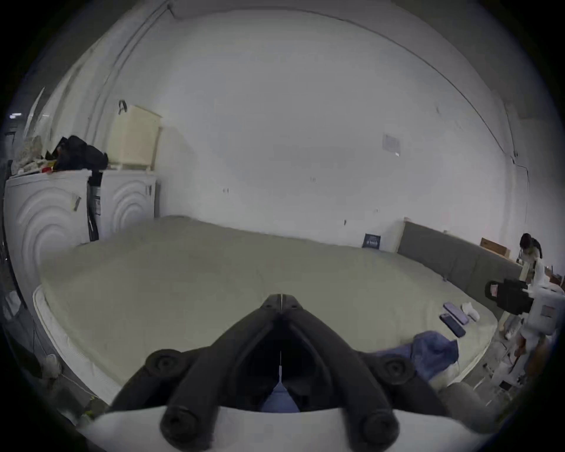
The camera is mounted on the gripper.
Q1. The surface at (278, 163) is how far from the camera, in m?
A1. It's 1.185 metres away.

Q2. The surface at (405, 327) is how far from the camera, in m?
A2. It's 0.385 metres away.

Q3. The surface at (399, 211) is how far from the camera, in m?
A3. It's 1.312 metres away.

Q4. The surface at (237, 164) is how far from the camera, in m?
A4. It's 1.173 metres away.

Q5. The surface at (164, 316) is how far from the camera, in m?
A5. It's 0.297 metres away.

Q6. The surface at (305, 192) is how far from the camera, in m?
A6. It's 1.243 metres away.

